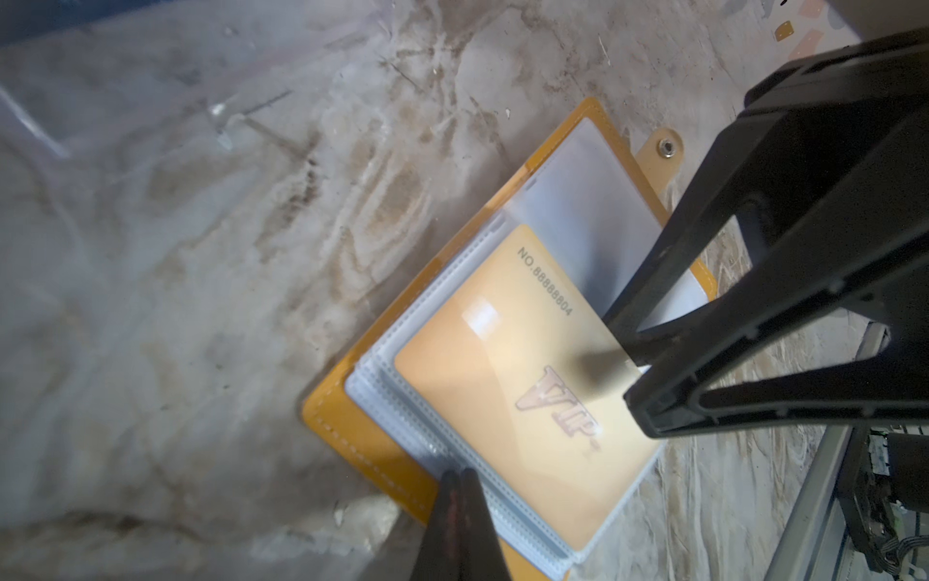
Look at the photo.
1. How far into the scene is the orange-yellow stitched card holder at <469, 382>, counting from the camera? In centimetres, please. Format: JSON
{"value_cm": 9.2}
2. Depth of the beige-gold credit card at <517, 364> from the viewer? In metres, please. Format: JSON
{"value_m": 0.096}
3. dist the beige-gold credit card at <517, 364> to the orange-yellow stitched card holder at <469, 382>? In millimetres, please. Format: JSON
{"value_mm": 15}
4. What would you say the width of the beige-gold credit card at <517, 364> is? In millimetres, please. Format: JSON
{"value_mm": 54}
